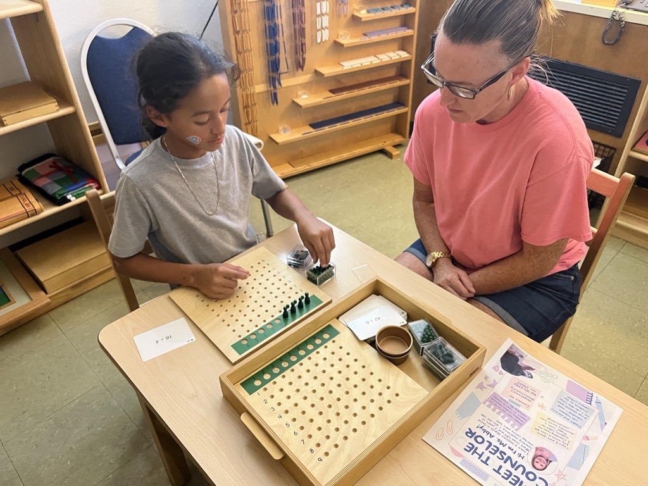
Operator: Is the printed equation card at (x=164, y=339) or the woman's eyeglasses at (x=454, y=87) the larger object?
Robot: the woman's eyeglasses
Operator: need distance the woman's eyeglasses at (x=454, y=87) to the colorful fabric bag at (x=57, y=178)
Roughly is fine. Say it as you would aloud.
Robot: one hundred forty-eight centimetres
